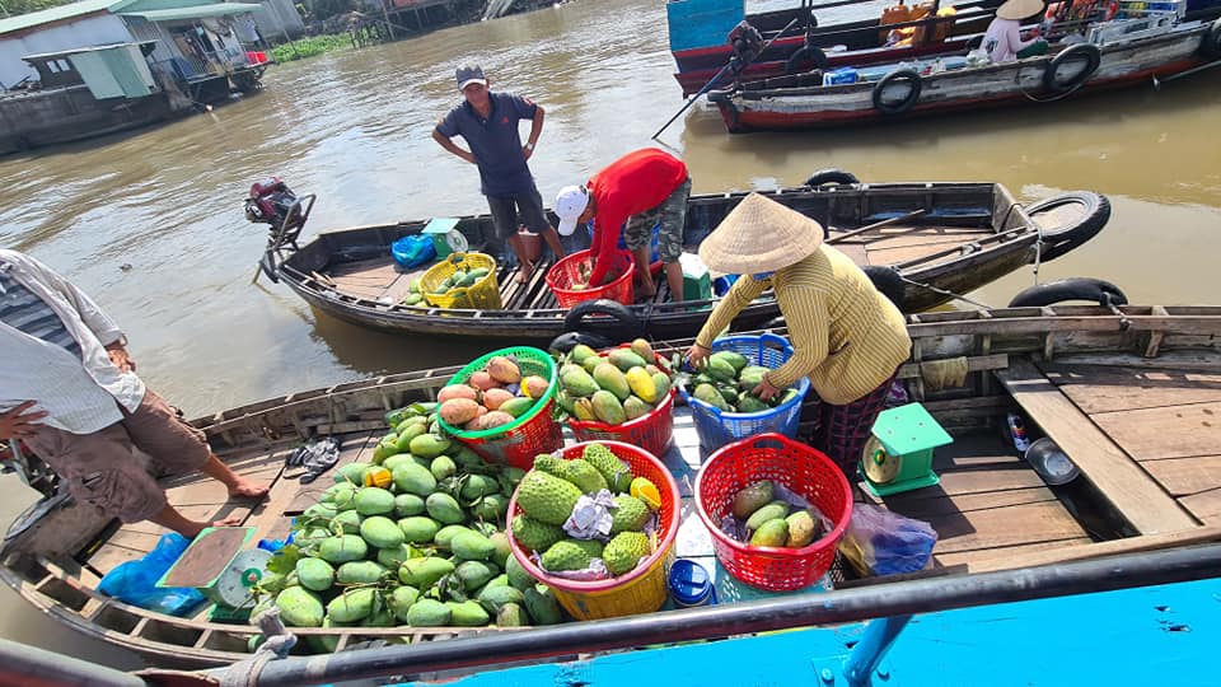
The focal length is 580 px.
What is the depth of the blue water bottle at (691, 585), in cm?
287.3
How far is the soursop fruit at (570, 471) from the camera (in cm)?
278.7
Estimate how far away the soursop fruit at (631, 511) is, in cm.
271.4
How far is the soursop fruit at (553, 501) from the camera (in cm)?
265.0
